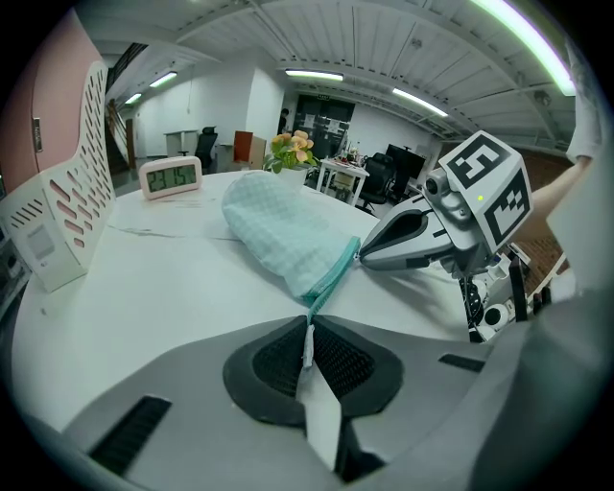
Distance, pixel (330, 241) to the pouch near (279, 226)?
6.6 cm
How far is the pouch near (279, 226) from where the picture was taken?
16.4 cm
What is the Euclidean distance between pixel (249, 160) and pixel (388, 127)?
402.1 cm
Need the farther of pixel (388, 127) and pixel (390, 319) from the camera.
Pixel (388, 127)
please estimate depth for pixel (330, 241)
18.2 cm
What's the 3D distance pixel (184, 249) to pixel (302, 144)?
28.6 cm
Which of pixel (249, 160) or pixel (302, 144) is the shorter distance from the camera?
Pixel (302, 144)
